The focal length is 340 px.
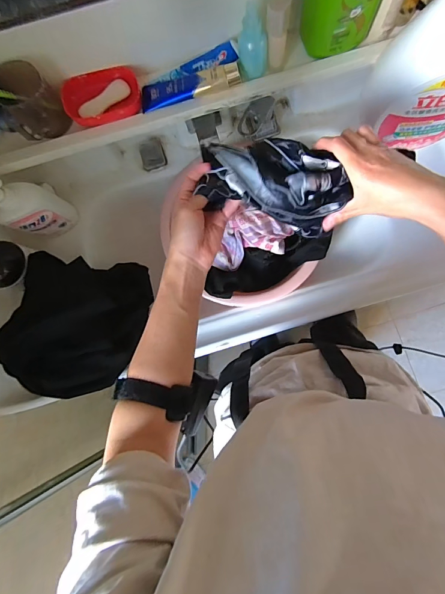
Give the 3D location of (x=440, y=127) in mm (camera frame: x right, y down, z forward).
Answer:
(373, -292, 519)

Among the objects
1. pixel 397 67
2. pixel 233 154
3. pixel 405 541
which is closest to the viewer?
pixel 405 541

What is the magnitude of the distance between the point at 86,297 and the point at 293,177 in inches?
16.62

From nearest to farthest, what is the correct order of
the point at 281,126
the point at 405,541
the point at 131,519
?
the point at 405,541 → the point at 131,519 → the point at 281,126

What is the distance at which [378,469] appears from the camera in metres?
0.23

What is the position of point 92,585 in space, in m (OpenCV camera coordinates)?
(-0.077, 0.173, 0.235)

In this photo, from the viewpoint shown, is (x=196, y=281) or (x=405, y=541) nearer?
(x=405, y=541)

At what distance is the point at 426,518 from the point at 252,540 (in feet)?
0.33

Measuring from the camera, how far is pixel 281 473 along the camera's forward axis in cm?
24.3

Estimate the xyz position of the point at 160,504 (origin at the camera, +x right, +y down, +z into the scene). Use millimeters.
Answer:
(-44, 151, 274)

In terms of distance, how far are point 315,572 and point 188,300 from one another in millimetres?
267

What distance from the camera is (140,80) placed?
1.747 feet

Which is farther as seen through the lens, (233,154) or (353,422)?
(233,154)

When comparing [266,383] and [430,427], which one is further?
[266,383]

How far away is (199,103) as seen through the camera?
1.652 ft

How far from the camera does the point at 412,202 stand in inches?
12.39

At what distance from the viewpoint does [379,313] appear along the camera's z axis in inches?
50.60

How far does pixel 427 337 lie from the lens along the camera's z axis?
4.047ft

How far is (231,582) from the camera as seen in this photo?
0.20 m

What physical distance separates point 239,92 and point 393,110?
0.24 meters

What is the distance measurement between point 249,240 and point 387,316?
2.951 feet

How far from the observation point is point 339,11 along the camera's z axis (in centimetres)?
40.4

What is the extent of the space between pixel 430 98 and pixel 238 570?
589 mm
